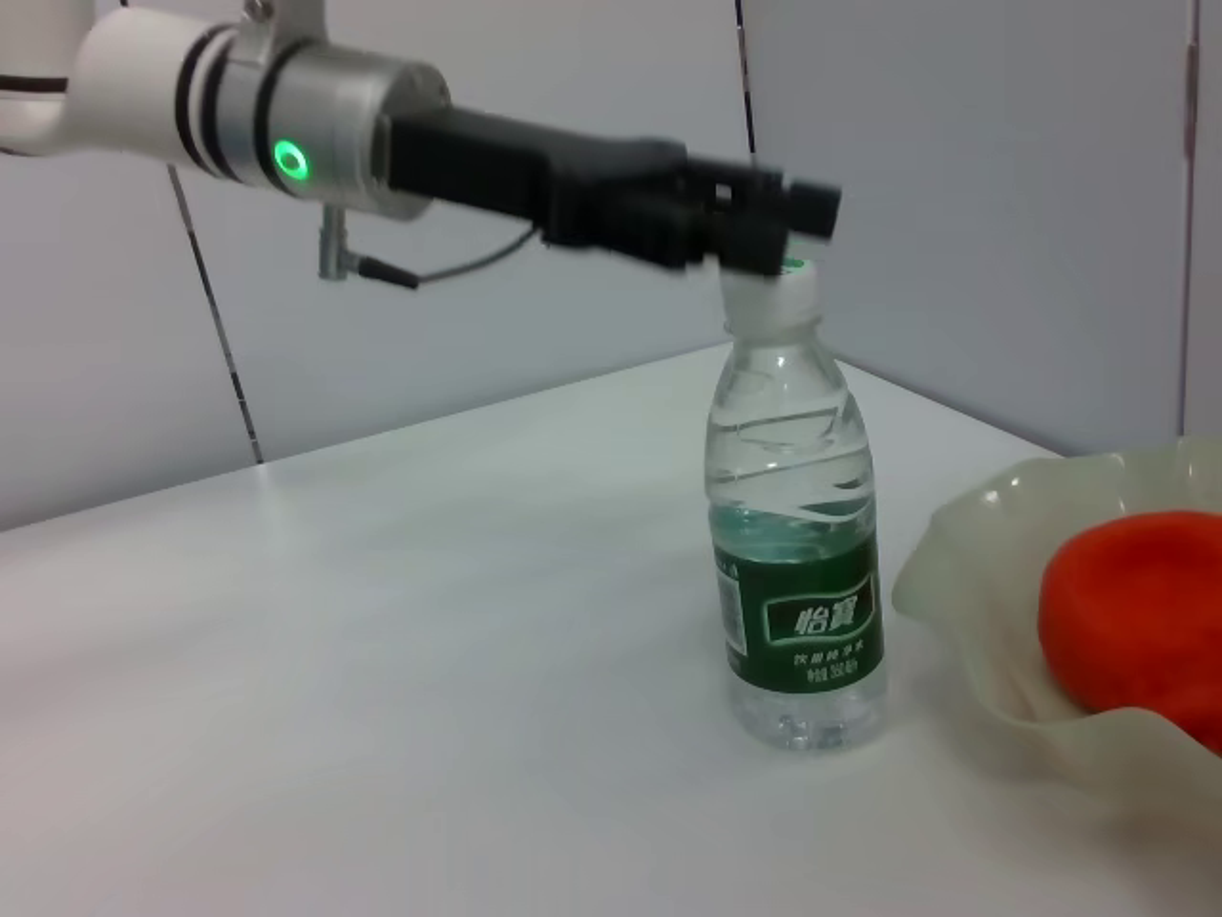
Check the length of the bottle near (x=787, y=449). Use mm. 167 mm
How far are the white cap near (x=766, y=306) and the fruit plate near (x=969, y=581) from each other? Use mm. 152 mm
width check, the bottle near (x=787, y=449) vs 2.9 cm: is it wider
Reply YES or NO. YES
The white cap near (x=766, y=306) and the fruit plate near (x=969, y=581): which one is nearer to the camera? the white cap
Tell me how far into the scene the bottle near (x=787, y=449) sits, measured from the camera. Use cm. 38.1 cm
